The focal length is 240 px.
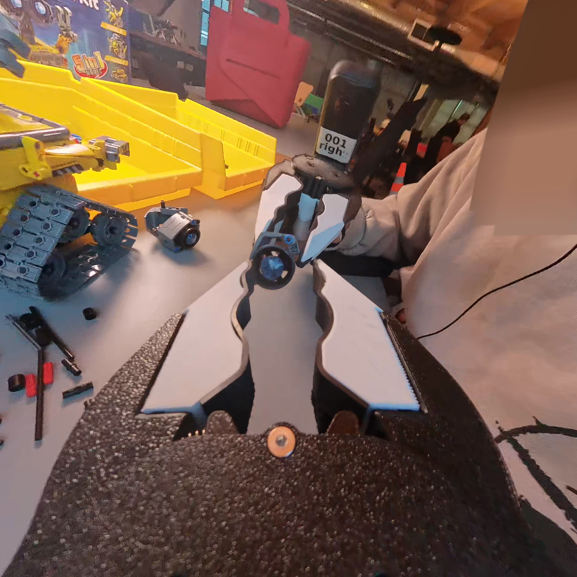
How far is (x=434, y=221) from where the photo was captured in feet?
1.158

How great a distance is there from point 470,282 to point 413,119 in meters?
1.178

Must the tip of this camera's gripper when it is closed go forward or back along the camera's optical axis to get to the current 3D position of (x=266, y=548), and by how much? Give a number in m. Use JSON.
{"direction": "back", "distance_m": 0.114}

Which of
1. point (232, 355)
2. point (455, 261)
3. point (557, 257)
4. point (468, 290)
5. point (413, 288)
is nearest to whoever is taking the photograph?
point (232, 355)

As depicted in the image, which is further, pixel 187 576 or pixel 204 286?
pixel 204 286

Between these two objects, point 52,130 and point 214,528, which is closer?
point 214,528

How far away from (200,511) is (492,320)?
0.249 meters

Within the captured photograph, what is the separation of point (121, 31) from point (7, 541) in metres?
0.757

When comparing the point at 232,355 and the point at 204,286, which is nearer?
the point at 232,355

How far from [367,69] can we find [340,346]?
0.243 m

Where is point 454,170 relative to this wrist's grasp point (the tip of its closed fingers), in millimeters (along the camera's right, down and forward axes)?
(229, -149, 182)

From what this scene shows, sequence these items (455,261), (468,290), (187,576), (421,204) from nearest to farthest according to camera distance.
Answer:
(187,576)
(468,290)
(455,261)
(421,204)

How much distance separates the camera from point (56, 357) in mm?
181

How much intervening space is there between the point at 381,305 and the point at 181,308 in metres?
0.279

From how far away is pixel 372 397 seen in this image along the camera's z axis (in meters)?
0.065

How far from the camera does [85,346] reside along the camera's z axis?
19.4cm

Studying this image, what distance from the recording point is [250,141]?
0.565 meters

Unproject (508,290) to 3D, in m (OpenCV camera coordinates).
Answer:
(0.184, 0.002, 0.203)

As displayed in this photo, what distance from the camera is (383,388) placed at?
67mm

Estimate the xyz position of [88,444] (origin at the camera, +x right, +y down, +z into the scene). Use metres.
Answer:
(-0.045, 0.035, 0.055)

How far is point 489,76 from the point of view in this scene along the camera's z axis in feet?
14.970

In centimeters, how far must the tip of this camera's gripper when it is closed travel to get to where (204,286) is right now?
16.5

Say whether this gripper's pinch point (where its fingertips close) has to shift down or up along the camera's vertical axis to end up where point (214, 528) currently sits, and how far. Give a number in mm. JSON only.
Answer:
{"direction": "down", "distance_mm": 55}

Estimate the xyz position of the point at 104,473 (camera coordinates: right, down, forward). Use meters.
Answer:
(-0.038, 0.039, 0.050)

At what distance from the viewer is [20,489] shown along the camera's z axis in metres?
0.129

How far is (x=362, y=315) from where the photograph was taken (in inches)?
3.69

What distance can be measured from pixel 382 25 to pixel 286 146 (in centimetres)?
602.7
